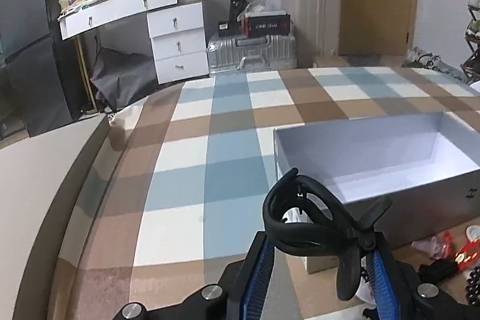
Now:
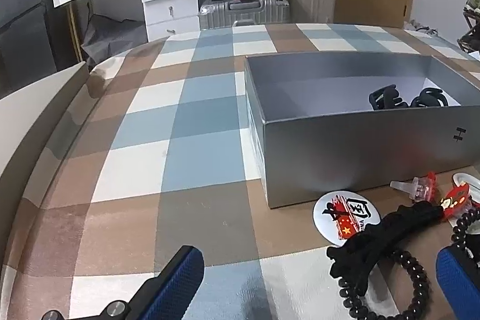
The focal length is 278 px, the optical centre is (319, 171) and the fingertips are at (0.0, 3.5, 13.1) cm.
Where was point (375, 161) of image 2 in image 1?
[399, 225]
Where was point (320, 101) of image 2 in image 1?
[343, 164]
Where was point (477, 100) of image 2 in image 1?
out of view
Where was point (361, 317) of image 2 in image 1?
out of view
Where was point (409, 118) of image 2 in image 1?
[429, 189]
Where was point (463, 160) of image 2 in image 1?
[474, 211]
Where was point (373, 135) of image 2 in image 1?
[398, 205]
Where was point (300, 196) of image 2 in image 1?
[334, 261]
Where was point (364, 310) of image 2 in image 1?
out of view
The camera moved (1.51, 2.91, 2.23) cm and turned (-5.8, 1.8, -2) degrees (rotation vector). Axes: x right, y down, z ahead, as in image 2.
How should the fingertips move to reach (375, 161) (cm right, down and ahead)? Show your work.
In image 1: (399, 225)
Lens distortion: too large to triangulate
Depth ≈ 17.2 cm
Right of the camera ≈ 3.6 cm
Down from the camera ≈ -0.7 cm
From the fingertips = (right, down, depth) - fingertips = (3.6, -0.7, 17.2) - (0.0, 3.5, 13.1) = (3.6, -4.2, 4.1) cm
Would the fingertips close on that exact spot? no
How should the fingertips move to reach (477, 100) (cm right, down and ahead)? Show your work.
In image 1: out of view, so can't triangulate
Depth ≈ 20.0 cm
Right of the camera ≈ 13.3 cm
Down from the camera ≈ -6.0 cm
From the fingertips = (right, down, depth) - fingertips = (13.3, -6.0, 20.0) - (0.0, 3.5, 13.1) = (13.3, -9.5, 6.9) cm
Would the fingertips close on that exact spot? no
